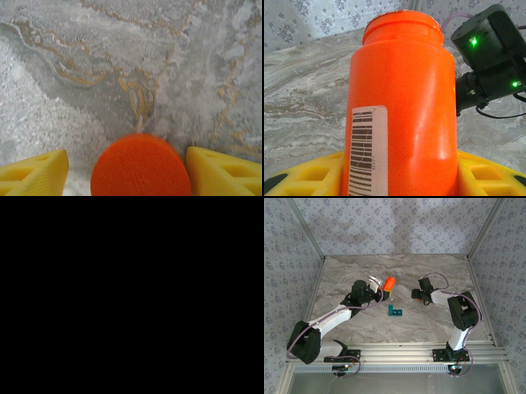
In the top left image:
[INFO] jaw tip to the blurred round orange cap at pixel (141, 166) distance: 12 millimeters
